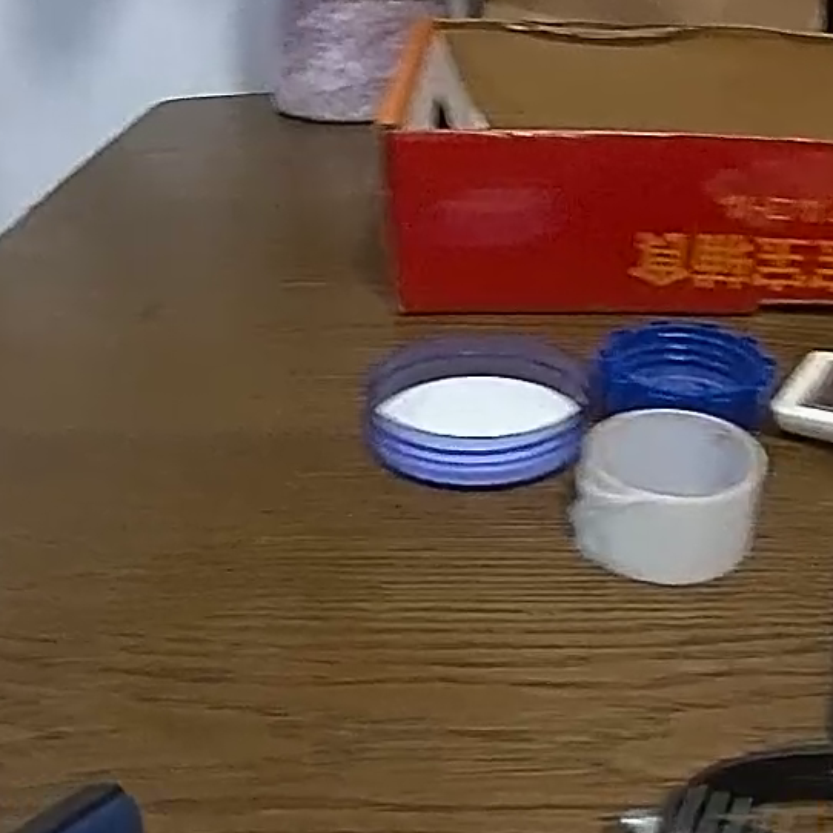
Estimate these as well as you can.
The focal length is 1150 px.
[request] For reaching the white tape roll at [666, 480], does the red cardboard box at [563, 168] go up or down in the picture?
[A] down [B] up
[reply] [A] down
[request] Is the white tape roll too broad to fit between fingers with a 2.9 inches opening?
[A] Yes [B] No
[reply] [B] No
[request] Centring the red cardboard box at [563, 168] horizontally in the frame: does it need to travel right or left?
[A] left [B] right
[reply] [A] left
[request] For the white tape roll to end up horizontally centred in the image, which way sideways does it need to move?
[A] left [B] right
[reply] [A] left
